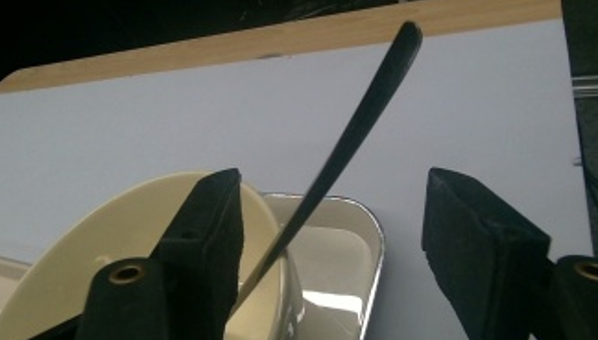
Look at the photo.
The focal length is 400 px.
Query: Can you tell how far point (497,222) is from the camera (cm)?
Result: 7
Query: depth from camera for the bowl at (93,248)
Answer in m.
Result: 0.18
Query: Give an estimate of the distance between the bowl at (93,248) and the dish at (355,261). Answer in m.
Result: 0.12
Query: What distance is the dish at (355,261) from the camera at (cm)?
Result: 19
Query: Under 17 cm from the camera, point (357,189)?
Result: no
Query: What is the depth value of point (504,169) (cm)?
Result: 20
